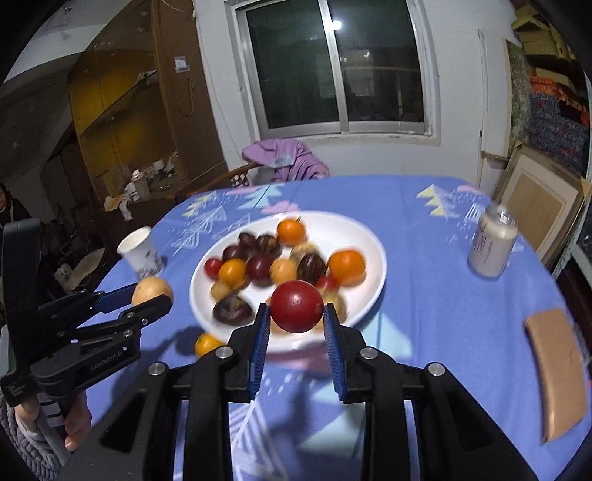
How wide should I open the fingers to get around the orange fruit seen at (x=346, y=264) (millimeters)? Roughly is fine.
Roughly 42 mm.

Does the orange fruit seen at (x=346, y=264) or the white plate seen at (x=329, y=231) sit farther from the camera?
The white plate.

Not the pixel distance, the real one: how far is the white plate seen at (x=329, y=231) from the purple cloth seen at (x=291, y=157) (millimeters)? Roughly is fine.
Roughly 801 mm.

